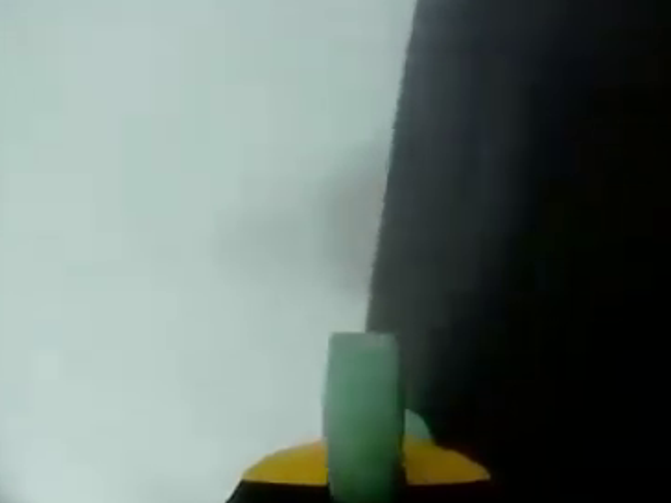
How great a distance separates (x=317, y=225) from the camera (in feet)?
2.00

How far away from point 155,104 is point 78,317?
1.547 ft

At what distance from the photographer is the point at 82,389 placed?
751mm

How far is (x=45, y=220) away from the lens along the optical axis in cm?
62.5

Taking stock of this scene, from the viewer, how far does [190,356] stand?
699 millimetres

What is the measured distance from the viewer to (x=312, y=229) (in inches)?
24.08

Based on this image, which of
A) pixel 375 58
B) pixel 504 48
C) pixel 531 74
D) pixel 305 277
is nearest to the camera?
pixel 531 74

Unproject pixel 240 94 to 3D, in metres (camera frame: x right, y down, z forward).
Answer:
(-0.148, -0.240, 0.551)

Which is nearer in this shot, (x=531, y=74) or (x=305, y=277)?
(x=531, y=74)

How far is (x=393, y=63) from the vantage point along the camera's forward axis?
0.53 meters

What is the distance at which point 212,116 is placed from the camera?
0.56 meters

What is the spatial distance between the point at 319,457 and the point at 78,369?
901 mm

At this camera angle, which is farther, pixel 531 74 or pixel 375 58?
pixel 375 58

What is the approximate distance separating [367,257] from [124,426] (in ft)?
2.37

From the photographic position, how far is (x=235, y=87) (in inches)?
21.58

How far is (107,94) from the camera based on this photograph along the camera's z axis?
55.2cm

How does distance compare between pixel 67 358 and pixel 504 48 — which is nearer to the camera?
pixel 504 48

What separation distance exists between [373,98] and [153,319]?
551mm

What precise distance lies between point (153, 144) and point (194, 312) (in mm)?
303

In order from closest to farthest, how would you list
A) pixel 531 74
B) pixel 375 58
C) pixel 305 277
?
pixel 531 74 < pixel 375 58 < pixel 305 277

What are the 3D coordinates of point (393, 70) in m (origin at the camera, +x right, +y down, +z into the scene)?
(0.083, -0.270, 0.532)

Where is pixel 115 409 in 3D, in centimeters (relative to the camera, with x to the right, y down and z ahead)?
(-53.0, 36.7, 76.1)

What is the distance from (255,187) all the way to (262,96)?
0.463 ft
